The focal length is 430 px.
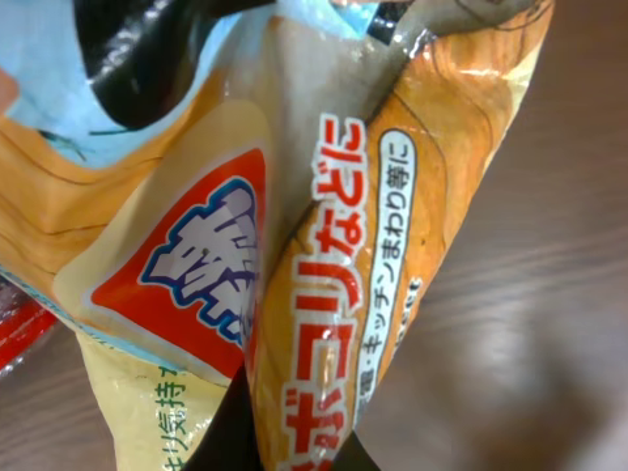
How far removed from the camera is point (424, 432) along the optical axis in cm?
25.3

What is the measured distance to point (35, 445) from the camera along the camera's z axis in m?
0.20

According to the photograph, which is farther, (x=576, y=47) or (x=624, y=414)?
(x=624, y=414)

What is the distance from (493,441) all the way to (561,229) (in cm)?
13.4

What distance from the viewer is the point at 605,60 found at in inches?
10.05

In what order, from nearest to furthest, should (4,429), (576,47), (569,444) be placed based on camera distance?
(4,429) → (576,47) → (569,444)

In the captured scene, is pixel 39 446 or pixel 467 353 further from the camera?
pixel 467 353

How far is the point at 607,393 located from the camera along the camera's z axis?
10.99 inches

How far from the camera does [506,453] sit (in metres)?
0.27

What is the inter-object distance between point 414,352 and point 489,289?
5.8 cm

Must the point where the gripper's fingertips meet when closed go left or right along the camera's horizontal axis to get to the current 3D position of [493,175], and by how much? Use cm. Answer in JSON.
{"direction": "right", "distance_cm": 10.9}

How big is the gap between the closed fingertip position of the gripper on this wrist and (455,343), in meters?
0.18

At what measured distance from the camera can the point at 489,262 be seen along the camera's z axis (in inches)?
9.89

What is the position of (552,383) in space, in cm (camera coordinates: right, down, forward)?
(14.6, 9.1, 26.9)

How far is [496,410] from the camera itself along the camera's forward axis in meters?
0.26

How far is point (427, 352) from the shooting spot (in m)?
0.25

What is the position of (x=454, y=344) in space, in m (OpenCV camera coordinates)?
(0.081, 0.063, 0.251)

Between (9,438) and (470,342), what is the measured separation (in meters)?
0.25

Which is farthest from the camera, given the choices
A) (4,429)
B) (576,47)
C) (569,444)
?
(569,444)

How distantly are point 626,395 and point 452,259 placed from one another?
0.15 m

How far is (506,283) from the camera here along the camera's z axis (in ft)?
0.84

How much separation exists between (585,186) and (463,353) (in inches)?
4.83

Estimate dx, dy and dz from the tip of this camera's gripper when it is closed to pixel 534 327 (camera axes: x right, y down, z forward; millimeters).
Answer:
(139, 21, 167)

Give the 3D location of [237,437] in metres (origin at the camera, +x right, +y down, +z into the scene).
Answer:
(-0.012, 0.031, 0.064)

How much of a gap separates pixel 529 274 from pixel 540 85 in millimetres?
108

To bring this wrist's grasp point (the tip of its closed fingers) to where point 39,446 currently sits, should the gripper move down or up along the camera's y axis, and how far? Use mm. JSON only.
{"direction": "down", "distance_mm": 74}

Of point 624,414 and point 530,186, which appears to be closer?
point 530,186
